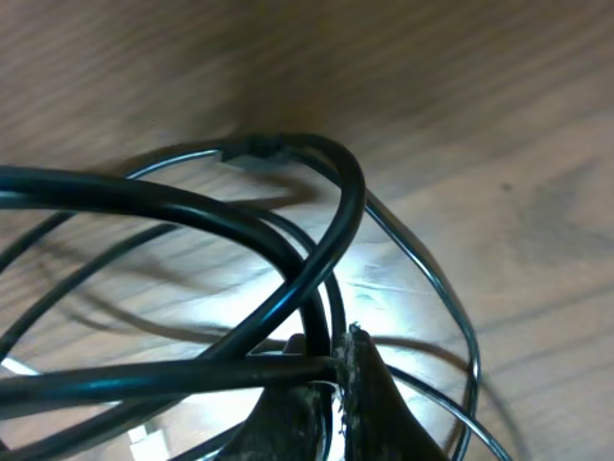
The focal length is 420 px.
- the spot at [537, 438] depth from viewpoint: 18.6 centimeters
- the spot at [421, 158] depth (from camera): 15.6 centimeters
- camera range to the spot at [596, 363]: 17.7 centimeters
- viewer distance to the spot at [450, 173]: 15.8 centimeters
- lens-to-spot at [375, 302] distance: 17.0 centimeters
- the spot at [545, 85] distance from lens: 15.0 centimeters
